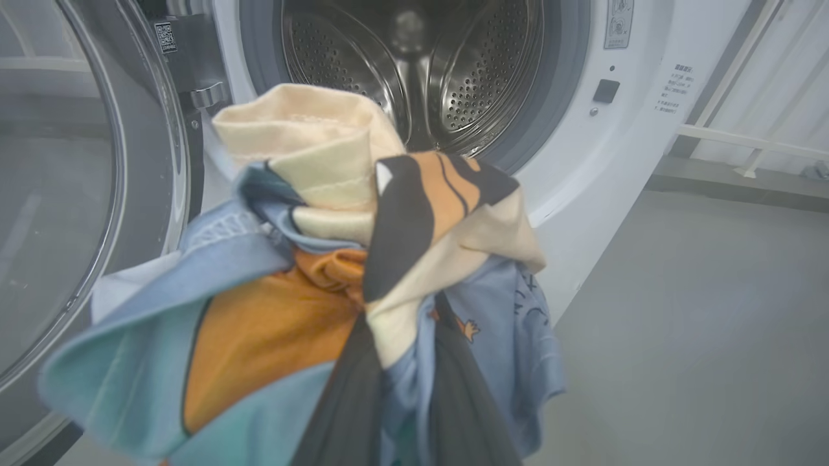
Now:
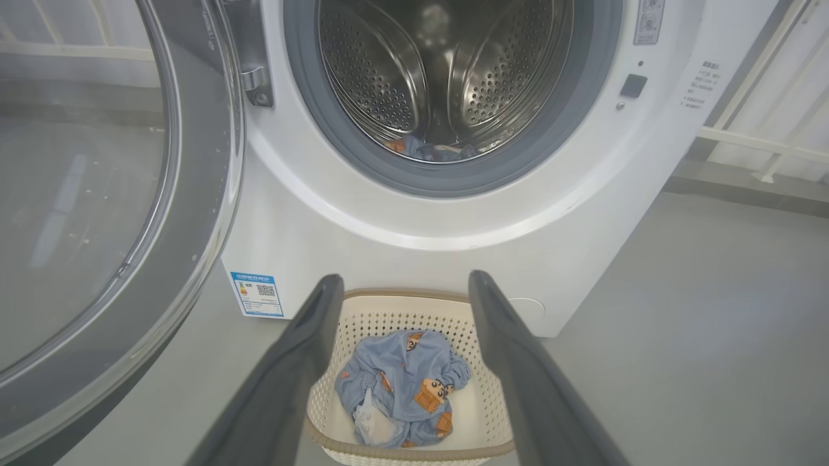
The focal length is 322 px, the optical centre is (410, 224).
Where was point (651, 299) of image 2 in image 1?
[638, 299]
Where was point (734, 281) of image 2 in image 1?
[721, 278]
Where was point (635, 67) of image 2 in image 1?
[607, 72]
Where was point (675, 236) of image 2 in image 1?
[661, 234]
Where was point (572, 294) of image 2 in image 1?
[557, 300]
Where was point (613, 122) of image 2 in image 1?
[588, 128]
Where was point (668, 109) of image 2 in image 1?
[642, 113]
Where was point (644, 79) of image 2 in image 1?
[616, 84]
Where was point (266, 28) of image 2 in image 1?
[224, 42]
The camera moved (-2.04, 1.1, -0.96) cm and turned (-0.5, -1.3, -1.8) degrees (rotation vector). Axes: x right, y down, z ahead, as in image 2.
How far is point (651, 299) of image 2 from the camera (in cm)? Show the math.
Match in image 1: (638, 299)
Lens distortion: small
With the camera's turn undone = (638, 299) rotated by (0.5, 1.3, 1.8) degrees = (646, 305)
Disparity in y = 305 - 299 = 6 px, too small to triangulate
Depth by eye ≈ 72.0 cm
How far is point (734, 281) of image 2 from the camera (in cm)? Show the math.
Match in image 1: (721, 278)
Lens distortion: too large to triangulate
Depth by eye ≈ 80.3 cm
